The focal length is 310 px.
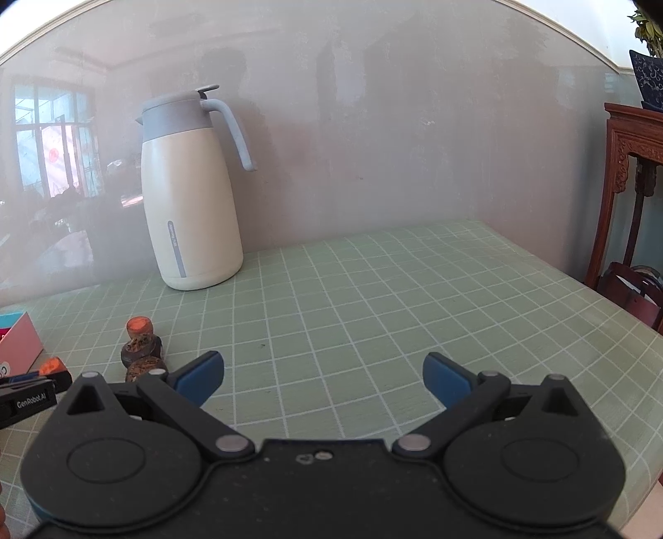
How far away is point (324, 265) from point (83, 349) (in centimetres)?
33.7

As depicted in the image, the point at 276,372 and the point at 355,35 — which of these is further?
the point at 355,35

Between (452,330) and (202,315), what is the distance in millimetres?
268

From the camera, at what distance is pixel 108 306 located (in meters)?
0.366

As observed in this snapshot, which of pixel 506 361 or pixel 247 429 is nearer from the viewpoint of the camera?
pixel 247 429

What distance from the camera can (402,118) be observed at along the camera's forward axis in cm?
47.0

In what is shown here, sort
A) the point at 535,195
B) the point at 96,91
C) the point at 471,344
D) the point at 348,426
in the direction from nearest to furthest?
1. the point at 348,426
2. the point at 471,344
3. the point at 96,91
4. the point at 535,195

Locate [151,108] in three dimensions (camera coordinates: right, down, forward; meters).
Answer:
(-0.215, -0.214, 0.293)

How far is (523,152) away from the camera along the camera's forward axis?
21.38 inches

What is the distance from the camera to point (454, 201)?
556mm

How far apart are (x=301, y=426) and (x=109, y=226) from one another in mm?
474

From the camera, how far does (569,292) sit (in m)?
0.299

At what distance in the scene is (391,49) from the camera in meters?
0.412

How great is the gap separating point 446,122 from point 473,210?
0.188 m

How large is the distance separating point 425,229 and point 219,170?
35.8 cm

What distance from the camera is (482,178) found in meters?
0.547

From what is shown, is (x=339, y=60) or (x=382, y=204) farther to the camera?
(x=382, y=204)

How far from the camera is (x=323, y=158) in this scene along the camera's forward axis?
18.67 inches

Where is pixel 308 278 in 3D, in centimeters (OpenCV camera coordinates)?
(-2.1, -0.5, 39.3)

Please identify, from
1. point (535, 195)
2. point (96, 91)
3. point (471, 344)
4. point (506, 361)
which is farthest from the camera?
point (535, 195)

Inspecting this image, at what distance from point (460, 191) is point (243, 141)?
0.421 metres

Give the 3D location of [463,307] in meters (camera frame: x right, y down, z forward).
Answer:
(0.147, 0.027, 0.304)

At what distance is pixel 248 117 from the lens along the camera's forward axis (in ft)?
1.379
